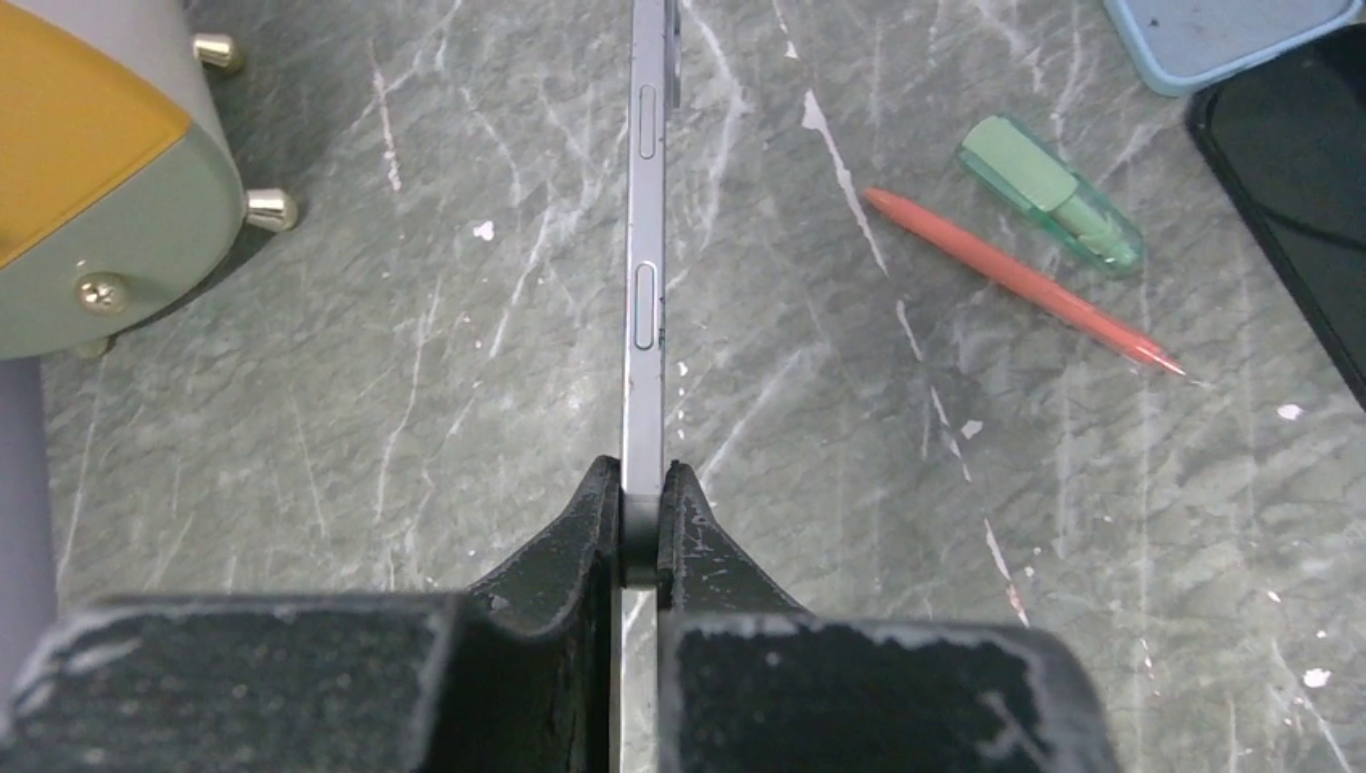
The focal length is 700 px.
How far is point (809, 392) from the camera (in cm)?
30.9
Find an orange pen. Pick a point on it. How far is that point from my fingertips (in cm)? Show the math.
Where the fingertips would meet: pixel (652, 472), depth ≈ 14.9 cm
Orange pen: pixel (997, 266), depth ≈ 28.7 cm
Forward = object depth − fingertip depth = 28.7 − 14.9 = 13.8 cm
Right of the fingertips ≈ 13.8 cm
Down from the fingertips ≈ -6.9 cm
Distance = √(forward² + right² + down²) = √(13.8² + 13.8² + (-6.9)²) = 20.7 cm
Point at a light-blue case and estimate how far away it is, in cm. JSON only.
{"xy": [1197, 41], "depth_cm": 28.7}
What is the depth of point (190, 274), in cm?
38.4
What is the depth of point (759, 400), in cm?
31.5
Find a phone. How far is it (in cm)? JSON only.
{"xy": [1273, 121], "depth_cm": 26.9}
